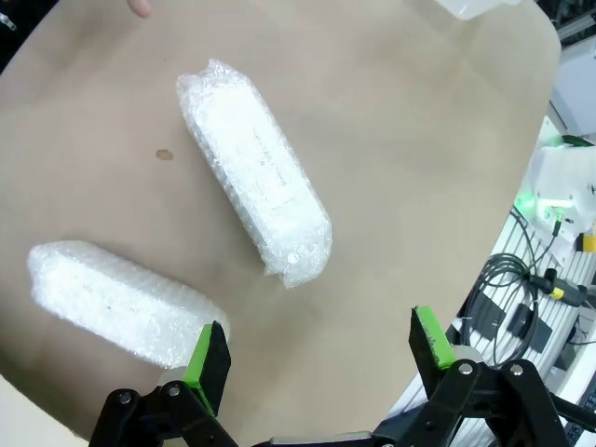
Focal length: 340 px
Prompt: What's the depth of the spot at [197, 157] in this frame? Measure in inches.
Response: 11.8

Prompt: What's the depth of the spot at [271, 315] in this frame? Measure in inches.
Response: 12.5

Prompt: What's the depth of the spot at [318, 21] in this frame? Measure in inches.
Response: 12.5

Prompt: What's the depth of the spot at [368, 145] in this frame? Measure in inches.
Response: 13.1

